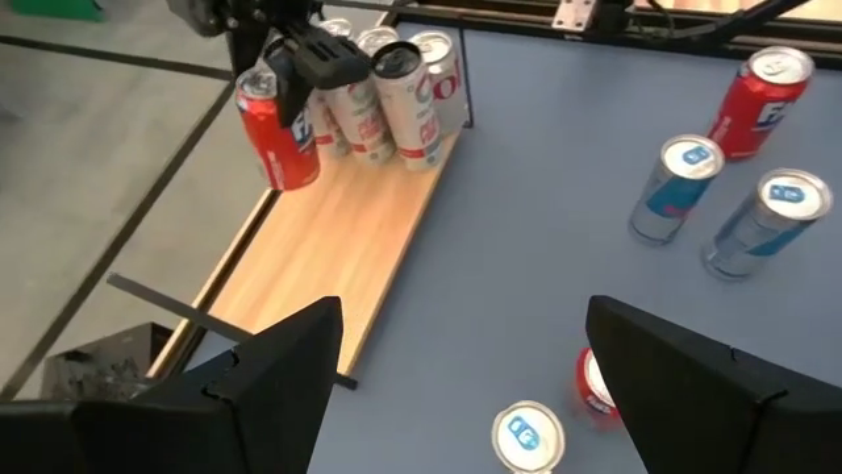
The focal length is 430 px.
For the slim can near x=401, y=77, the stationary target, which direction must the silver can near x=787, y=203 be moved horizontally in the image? left
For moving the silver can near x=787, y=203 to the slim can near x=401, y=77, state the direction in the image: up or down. up
